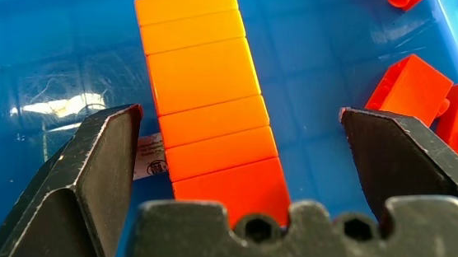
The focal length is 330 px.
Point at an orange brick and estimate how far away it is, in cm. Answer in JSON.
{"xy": [205, 156], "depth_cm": 9.1}
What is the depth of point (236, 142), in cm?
9.4
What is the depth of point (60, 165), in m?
0.065
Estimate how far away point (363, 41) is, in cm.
14.3
